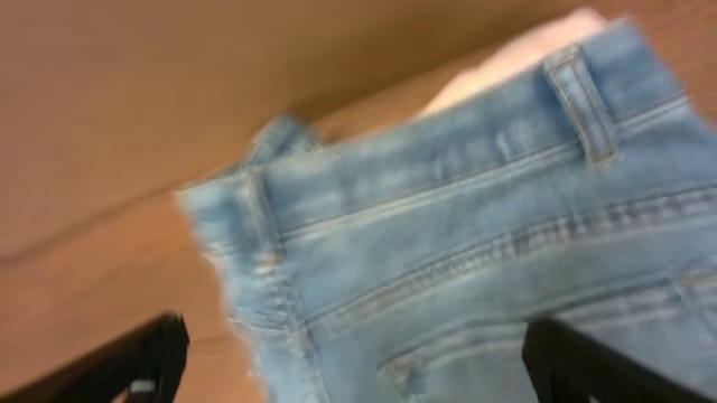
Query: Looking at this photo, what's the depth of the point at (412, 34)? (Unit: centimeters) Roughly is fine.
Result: ~29 cm
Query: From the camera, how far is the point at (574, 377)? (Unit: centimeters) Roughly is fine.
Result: ~7 cm
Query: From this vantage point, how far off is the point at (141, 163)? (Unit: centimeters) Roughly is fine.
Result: ~35 cm
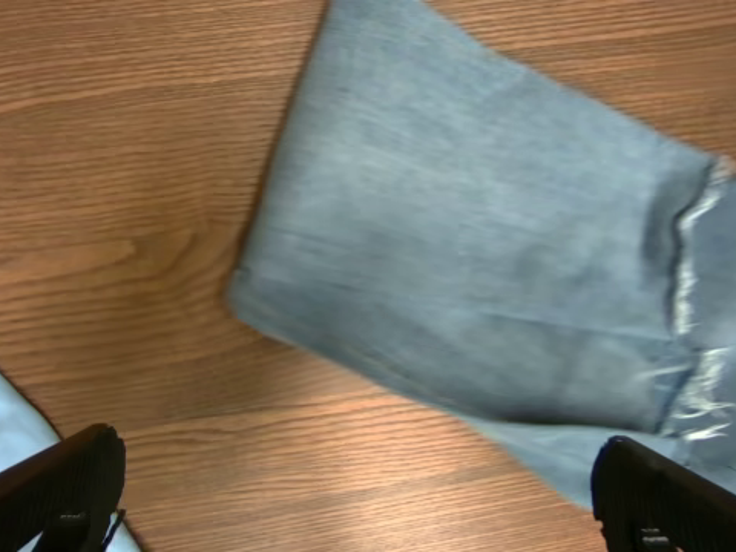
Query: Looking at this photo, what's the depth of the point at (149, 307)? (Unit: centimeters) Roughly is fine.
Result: ~32 cm
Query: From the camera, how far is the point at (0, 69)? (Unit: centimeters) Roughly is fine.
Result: ~29 cm
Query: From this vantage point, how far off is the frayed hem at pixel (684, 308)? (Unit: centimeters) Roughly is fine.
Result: ~37 cm
